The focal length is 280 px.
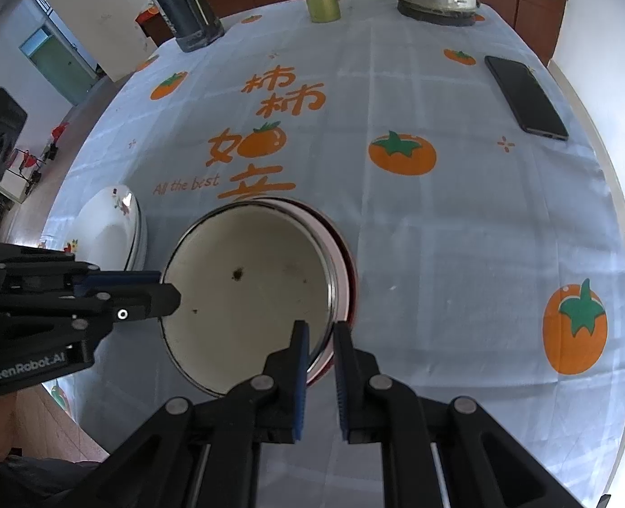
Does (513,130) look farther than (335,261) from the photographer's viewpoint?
Yes

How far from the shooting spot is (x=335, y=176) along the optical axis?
24.4 cm

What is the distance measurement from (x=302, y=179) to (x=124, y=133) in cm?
41.5

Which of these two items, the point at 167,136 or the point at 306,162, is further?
the point at 167,136

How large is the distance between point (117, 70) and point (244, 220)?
14.653 ft

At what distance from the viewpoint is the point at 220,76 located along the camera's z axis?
0.376m

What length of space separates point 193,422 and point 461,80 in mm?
405

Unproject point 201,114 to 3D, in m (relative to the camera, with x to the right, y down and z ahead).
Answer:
(-0.161, -0.203, 0.340)

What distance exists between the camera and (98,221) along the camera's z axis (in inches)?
10.99

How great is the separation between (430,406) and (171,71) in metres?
0.697

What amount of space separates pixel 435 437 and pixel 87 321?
0.128 metres

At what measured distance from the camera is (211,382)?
0.139 metres

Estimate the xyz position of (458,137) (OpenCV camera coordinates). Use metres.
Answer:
(0.146, -0.119, 0.232)

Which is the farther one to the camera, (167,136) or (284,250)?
(167,136)

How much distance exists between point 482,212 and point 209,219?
0.211 meters

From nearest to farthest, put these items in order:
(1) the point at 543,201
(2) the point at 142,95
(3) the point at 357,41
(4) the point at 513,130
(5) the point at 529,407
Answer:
(5) the point at 529,407, (1) the point at 543,201, (4) the point at 513,130, (3) the point at 357,41, (2) the point at 142,95

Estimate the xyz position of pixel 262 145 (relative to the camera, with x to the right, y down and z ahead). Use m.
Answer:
(-0.054, -0.117, 0.280)

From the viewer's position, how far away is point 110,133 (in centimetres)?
42.7

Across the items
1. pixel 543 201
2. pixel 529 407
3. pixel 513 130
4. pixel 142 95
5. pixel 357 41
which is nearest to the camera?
pixel 529 407

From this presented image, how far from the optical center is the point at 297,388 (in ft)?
0.258

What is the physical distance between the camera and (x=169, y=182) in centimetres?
29.9

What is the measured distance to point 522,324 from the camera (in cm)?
16.2

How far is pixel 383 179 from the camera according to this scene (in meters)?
0.232
